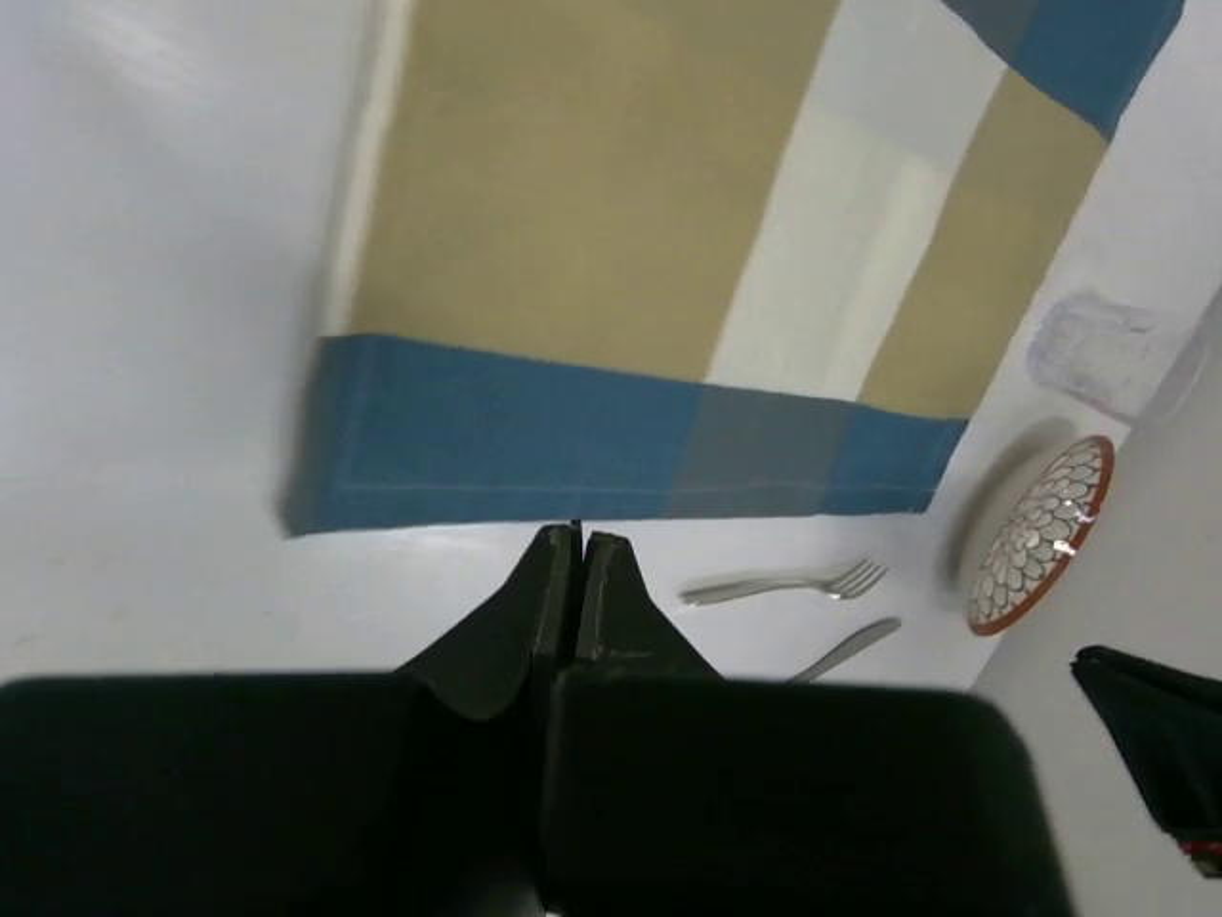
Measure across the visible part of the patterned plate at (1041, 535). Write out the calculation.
Physical size: about 20.6 cm
Edge pixels: (975, 633), (1106, 437)
Apparent size = sqrt((1106 - 975)^2 + (633 - 437)^2) = 236 px
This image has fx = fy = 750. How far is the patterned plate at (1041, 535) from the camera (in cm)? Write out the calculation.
Distance from the camera = focal length * physical size / apparent size = 750 * 20.6 / 236 = 65.5 cm
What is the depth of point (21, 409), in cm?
21.7
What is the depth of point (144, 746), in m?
0.032
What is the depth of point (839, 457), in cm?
47.4
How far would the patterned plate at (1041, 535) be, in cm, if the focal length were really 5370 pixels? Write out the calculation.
Distance from the camera = focal length * physical size / apparent size = 5370 * 20.6 / 236 = 468.7 cm
